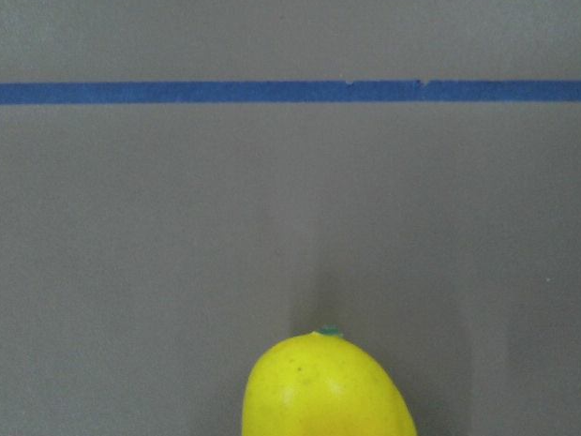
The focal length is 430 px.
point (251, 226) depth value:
8in.
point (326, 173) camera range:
8in.
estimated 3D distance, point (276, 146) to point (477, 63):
4in.
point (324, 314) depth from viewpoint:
7in.
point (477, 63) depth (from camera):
8in.
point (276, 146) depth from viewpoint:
8in.
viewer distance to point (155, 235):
8in.
